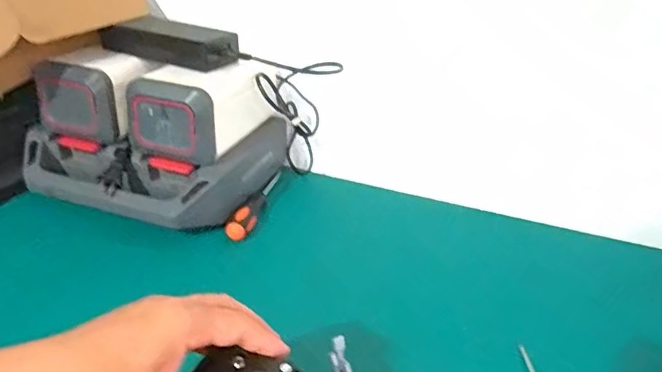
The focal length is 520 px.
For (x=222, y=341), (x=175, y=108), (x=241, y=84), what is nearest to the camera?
(x=222, y=341)

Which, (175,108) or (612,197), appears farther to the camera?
(612,197)

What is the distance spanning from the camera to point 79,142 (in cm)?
64.7

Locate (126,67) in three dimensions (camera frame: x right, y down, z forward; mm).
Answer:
(-252, -146, 635)

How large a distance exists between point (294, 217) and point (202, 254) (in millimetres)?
133

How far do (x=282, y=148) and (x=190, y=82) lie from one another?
20.5 centimetres

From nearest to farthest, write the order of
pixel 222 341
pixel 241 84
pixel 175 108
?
pixel 222 341 → pixel 175 108 → pixel 241 84

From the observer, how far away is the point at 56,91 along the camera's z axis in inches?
23.86

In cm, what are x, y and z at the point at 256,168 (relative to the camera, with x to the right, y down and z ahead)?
(-9.7, -2.2, 67.7)

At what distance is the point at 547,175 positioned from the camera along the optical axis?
0.701 meters

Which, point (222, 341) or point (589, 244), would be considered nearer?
point (222, 341)

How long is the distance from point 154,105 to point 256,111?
144 millimetres

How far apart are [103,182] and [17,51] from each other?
0.168 metres

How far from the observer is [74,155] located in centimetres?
65.8

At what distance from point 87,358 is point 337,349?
196mm

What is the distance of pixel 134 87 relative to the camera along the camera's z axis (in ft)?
1.933

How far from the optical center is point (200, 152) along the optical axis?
59.9 centimetres

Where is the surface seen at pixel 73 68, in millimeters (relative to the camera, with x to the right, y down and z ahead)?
(-304, -138, 607)

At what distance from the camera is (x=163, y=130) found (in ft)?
1.946

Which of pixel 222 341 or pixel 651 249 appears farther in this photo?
pixel 651 249

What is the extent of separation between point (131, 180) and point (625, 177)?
0.612 metres

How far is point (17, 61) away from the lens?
57.8cm

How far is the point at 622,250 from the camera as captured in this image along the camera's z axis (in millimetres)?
648
